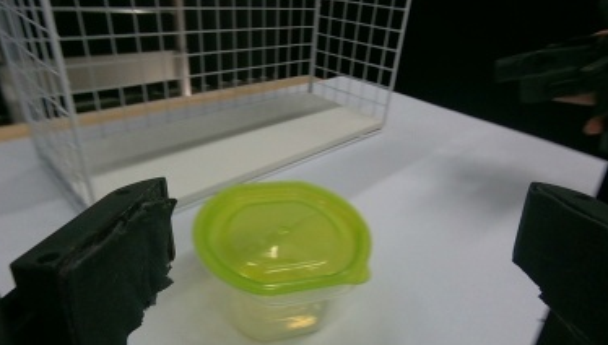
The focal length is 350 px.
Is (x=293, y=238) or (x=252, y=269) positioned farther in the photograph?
(x=293, y=238)

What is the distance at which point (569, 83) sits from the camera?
0.30 meters

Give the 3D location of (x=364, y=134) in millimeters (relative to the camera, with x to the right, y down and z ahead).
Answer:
(87, -54, 502)

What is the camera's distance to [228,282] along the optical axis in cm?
16.9

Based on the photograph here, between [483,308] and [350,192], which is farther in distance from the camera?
[350,192]

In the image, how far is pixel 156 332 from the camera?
0.692 feet

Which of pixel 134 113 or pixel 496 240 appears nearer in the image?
pixel 496 240

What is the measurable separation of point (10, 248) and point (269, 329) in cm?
20.0

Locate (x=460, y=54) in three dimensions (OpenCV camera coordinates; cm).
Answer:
(33.9, -25.4, 75.8)

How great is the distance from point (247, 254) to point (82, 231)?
13.1 cm

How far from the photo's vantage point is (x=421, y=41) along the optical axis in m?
0.81

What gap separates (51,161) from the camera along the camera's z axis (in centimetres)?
34.0

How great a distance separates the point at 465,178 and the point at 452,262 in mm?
169

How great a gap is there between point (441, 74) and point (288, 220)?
0.70 meters

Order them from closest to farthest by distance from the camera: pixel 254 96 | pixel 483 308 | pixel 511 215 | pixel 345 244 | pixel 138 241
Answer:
pixel 138 241 < pixel 345 244 < pixel 483 308 < pixel 511 215 < pixel 254 96

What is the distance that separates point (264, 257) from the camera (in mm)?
189

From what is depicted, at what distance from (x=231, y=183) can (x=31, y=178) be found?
0.19 m

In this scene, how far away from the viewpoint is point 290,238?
0.21m

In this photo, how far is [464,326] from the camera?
235 millimetres

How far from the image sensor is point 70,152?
1.171 ft

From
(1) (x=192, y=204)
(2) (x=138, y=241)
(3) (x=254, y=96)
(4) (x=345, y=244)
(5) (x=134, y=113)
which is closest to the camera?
(2) (x=138, y=241)

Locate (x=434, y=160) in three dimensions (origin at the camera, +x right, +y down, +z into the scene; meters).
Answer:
(0.172, -0.016, 0.461)

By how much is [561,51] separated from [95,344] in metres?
0.44
